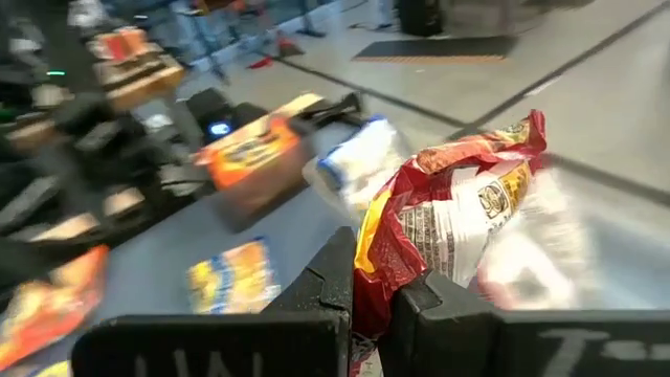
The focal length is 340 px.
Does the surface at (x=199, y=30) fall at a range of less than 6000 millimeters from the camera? Yes
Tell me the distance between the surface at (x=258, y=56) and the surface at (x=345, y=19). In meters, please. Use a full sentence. The surface at (x=345, y=19) lies at a distance from the surface at (x=258, y=56) of about 1.286 meters.
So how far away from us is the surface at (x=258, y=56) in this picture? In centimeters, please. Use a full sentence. The depth of the surface at (x=258, y=56) is 423.5 centimeters.
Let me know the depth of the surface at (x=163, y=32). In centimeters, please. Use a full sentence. The camera is separated from the surface at (x=163, y=32) by 390.7 centimeters.
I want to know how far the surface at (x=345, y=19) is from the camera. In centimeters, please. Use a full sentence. Relative to the camera, the surface at (x=345, y=19) sits at a depth of 451.6 centimeters.
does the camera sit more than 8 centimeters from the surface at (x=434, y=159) Yes
